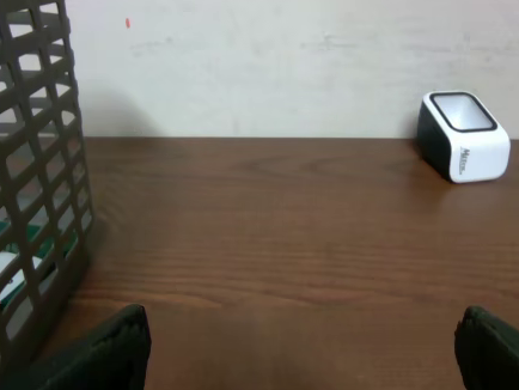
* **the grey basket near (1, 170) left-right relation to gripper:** Left
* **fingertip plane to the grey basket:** 13 cm
